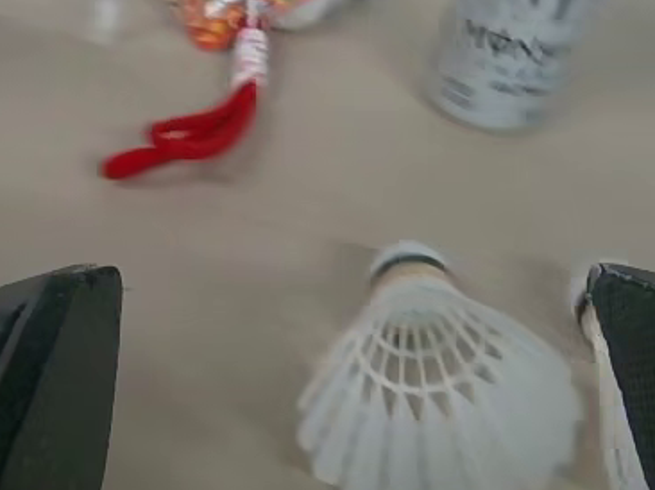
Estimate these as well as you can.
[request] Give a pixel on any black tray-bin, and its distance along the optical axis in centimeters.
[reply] I don't see the black tray-bin anywhere in the frame.
